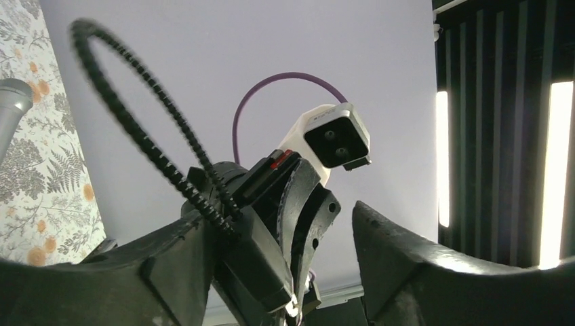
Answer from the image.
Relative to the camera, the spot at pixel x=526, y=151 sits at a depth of 7.0 feet.
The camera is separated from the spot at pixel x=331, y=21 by 2.5 feet.
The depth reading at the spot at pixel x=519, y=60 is 6.8 feet.
